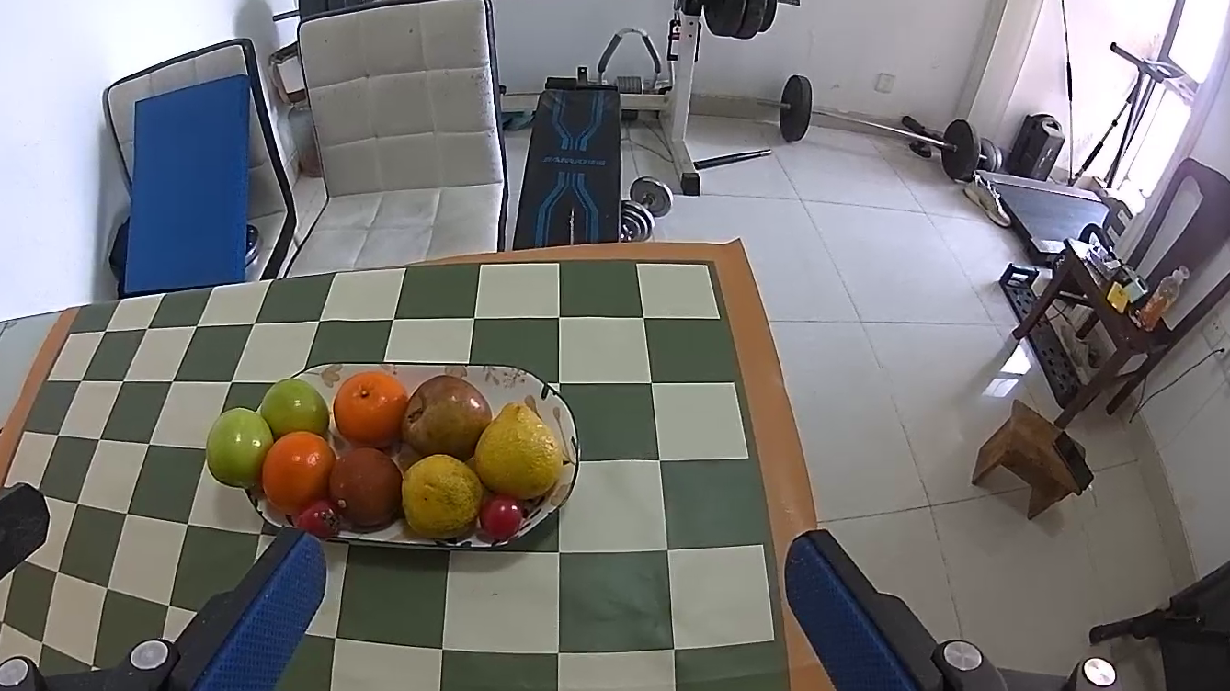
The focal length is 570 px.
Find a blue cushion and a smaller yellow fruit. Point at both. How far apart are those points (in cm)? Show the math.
Blue cushion: at (191, 136), depth ≈ 90.7 cm
Smaller yellow fruit: at (442, 492), depth ≈ 36.1 cm
Gap in the image plane ≈ 86.1 cm
Depth gap = 90.7 - 36.1 = 54.6 cm
Straight-line distance = √(gap in the image plane² + depth gap²) = √(86.1² + 54.6²) = 102.0 cm
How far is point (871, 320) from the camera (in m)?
1.503
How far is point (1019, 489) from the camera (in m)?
1.138
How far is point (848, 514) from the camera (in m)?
1.149
